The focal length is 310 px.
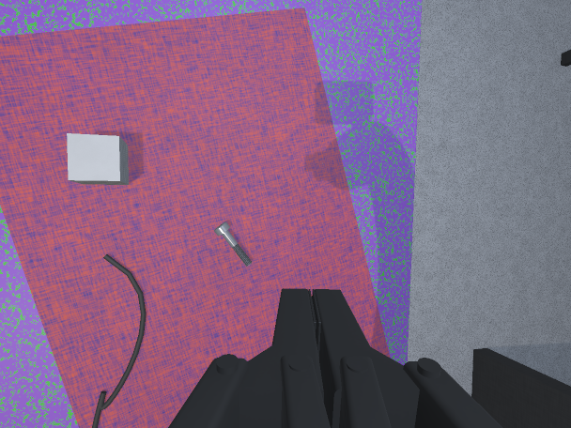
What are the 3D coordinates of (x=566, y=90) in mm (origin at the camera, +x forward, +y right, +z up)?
(1535, 1383, 606)

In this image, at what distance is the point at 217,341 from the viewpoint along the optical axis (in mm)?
404

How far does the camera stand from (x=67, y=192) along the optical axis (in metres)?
0.35

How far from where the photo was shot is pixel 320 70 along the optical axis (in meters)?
0.45

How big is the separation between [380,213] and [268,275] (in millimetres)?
195

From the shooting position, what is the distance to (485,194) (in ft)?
4.56

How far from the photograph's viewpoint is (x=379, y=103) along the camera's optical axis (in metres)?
0.47

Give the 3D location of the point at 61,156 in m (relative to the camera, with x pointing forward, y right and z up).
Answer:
(0.354, -0.252, 0.065)

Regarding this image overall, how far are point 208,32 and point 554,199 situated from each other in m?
1.80

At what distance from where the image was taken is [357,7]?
1.512ft

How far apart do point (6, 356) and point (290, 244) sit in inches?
13.55

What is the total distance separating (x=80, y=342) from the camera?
1.179ft

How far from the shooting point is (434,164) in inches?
51.55

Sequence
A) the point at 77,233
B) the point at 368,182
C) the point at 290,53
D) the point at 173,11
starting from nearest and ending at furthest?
the point at 77,233, the point at 173,11, the point at 290,53, the point at 368,182

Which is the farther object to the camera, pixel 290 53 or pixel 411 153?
pixel 411 153

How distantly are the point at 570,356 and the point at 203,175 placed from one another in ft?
6.80
